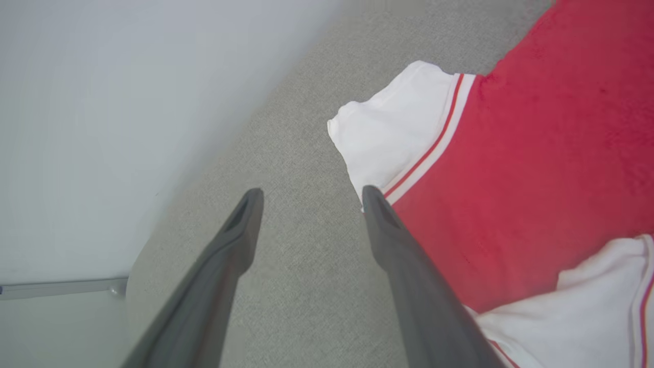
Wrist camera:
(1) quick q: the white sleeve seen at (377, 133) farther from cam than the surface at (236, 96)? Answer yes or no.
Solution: No.
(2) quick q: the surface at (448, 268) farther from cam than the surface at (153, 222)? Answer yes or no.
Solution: No.
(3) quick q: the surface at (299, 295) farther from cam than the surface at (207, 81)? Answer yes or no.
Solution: No.
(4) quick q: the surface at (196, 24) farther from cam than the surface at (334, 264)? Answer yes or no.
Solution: Yes.
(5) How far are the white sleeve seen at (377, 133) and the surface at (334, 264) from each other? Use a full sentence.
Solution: A string stretched from the white sleeve seen at (377, 133) to the surface at (334, 264) would measure 14 cm.
